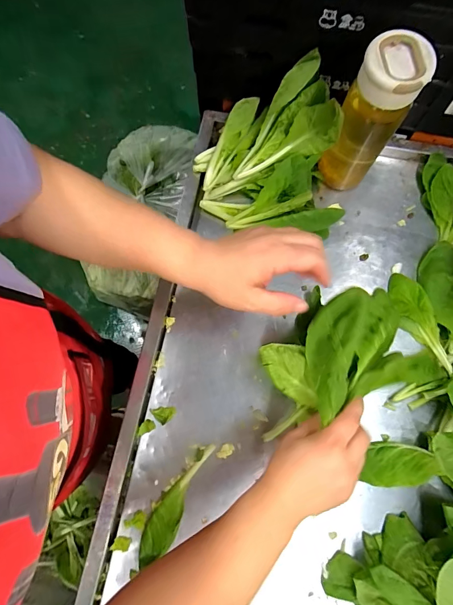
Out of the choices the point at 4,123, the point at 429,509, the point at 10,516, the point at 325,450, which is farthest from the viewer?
the point at 429,509

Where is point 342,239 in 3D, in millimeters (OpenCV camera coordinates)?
(179, -97, 533)

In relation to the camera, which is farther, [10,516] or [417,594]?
[417,594]

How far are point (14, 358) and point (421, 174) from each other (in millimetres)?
596

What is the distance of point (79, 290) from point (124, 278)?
1.124 feet

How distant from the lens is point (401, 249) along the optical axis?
52.8 centimetres

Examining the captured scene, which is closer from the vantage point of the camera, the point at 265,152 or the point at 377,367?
the point at 377,367

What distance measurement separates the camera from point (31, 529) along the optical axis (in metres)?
0.221

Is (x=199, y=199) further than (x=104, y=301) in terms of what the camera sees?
No

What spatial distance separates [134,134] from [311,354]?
1.145m

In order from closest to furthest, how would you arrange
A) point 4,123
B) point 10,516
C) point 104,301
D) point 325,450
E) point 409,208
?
point 10,516 < point 4,123 < point 325,450 < point 409,208 < point 104,301

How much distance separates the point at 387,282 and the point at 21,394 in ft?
1.569

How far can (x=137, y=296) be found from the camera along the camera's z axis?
1.136 meters

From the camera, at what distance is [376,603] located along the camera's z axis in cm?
39.8

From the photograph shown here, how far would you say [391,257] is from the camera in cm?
52.4

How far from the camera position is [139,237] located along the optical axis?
0.311m

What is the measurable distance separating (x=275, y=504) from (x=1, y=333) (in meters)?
0.266

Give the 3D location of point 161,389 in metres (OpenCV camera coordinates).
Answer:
(-0.088, 0.119, 0.470)

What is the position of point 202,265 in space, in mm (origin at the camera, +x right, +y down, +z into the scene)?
(-22, -34, 315)

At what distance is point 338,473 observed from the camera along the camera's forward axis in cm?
32.9

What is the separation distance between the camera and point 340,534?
44.0 centimetres

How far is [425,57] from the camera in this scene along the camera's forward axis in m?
0.363

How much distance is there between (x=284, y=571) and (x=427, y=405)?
0.926 feet
